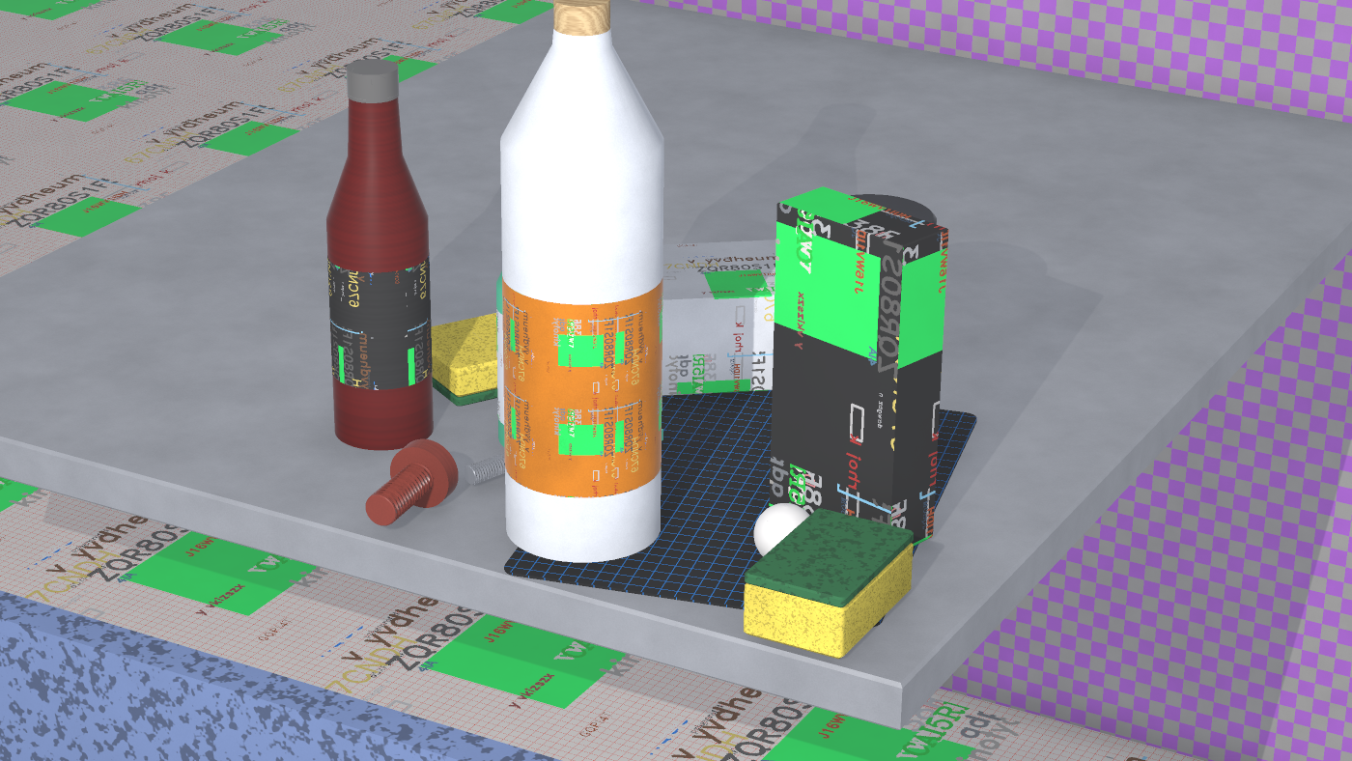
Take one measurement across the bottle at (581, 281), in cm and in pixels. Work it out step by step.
Real size ≈ 8.7 cm
Endpoints: (502, 281), (662, 281)
Size in the image = 662 - 502 = 160 px
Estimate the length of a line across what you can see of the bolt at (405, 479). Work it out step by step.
Real size ≈ 3.3 cm
Endpoints: (391, 462), (427, 507)
Size in the image = √((427 - 391)² + (507 - 462)²) = 58 px
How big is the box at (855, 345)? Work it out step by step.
Real size ≈ 17.8 cm
Endpoints: (847, 514), (863, 200)
Size in the image = √((863 - 847)² + (514 - 200)²) = 314 px
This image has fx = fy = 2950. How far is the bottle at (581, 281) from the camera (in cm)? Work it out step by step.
Depth = focal length · real size / size in the image = 2950 · 8.7 / 160 = 160.4 cm
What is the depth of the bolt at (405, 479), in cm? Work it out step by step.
Depth = focal length · real size / size in the image = 2950 · 3.3 / 58 = 167.8 cm
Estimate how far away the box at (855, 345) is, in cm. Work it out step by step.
Depth = focal length · real size / size in the image = 2950 · 17.8 / 314 = 167.2 cm
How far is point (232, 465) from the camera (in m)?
1.75
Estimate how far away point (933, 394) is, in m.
1.63
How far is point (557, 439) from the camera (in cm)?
160.7
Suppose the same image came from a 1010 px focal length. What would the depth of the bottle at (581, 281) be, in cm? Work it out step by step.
Depth = focal length · real size / size in the image = 1010 · 8.7 / 160 = 54.9 cm
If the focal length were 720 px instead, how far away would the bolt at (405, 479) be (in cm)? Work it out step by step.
Depth = focal length · real size / size in the image = 720 · 3.3 / 58 = 41.0 cm
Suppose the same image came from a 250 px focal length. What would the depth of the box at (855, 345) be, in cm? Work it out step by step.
Depth = focal length · real size / size in the image = 250 · 17.8 / 314 = 14.2 cm
